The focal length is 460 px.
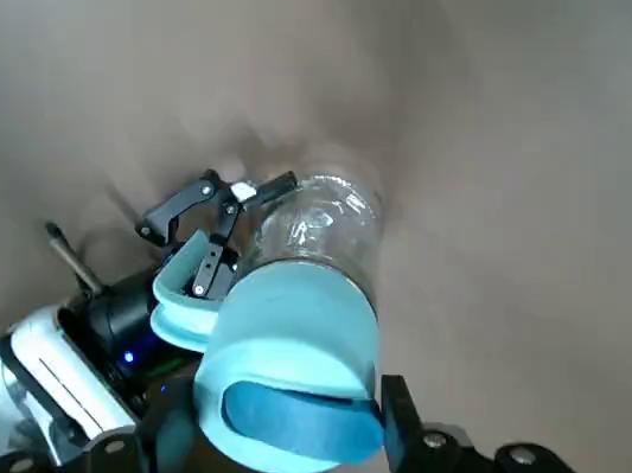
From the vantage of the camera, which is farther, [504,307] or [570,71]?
[504,307]

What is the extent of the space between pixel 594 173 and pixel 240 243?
0.807 feet

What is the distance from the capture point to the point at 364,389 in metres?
0.136

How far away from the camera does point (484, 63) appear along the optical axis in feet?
0.964

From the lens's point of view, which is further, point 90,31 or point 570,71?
point 90,31

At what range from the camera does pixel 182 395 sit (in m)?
0.135

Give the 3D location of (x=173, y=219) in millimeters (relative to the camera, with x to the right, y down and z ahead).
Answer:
(-91, -11, 292)

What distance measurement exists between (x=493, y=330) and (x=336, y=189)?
16.0 centimetres

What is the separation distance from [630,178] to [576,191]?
3.4cm

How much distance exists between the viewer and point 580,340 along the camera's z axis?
337mm

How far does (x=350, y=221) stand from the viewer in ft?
0.826

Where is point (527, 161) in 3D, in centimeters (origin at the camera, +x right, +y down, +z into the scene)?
(14.2, -5.0, 30.8)

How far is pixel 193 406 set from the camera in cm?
14.4

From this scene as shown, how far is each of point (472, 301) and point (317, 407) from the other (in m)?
0.233

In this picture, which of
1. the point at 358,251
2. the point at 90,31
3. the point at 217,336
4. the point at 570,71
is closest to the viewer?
the point at 217,336

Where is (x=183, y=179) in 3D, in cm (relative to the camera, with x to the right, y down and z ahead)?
(-9.8, -4.2, 33.6)

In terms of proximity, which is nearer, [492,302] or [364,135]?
[364,135]

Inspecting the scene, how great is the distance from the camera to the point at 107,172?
341 millimetres

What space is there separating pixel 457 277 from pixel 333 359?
0.223 meters

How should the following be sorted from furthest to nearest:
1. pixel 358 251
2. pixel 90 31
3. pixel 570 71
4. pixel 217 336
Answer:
pixel 90 31 > pixel 570 71 > pixel 358 251 > pixel 217 336

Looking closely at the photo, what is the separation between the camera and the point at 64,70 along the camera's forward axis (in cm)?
32.3

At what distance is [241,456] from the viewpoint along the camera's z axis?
0.146m

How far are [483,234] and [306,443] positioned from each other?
23.0cm
